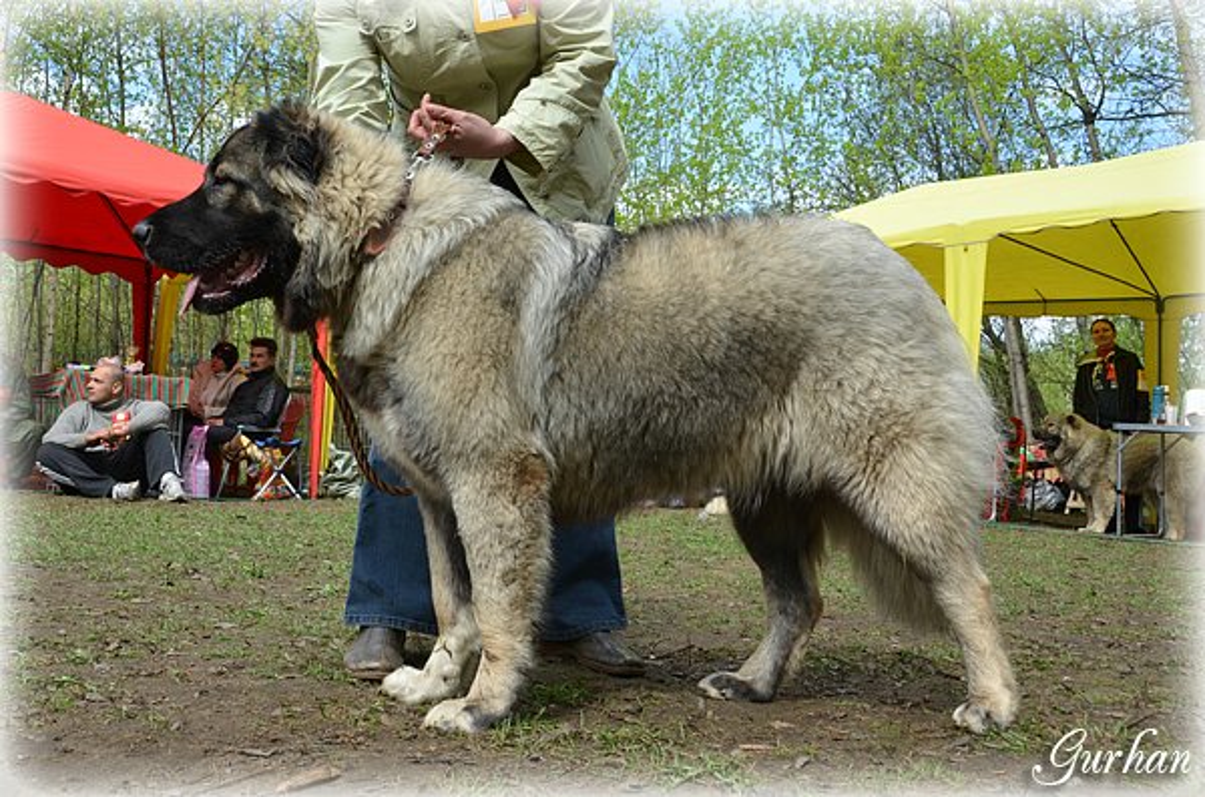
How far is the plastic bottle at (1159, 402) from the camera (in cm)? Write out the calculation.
Edges: (1159, 384), (1157, 423)
Physical size ≈ 40.3 cm
Size in pixels = √((1159 − 1157)² + (423 − 384)²) = 39 px
Focal length ≈ 1070 px
Depth = focal length × physical size / size in pixels = 1070 × 40.3 / 39 = 1105.7 cm
